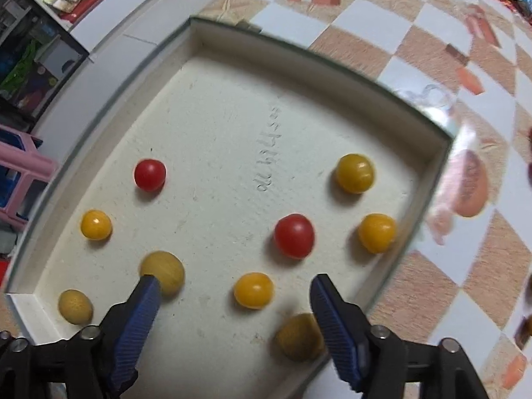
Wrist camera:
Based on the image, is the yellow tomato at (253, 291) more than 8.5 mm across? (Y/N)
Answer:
Y.
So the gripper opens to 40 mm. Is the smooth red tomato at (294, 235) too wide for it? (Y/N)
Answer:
N.
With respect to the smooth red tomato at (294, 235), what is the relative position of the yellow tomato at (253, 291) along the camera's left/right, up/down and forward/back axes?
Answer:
21 mm to the left / 30 mm down / 2 mm forward.
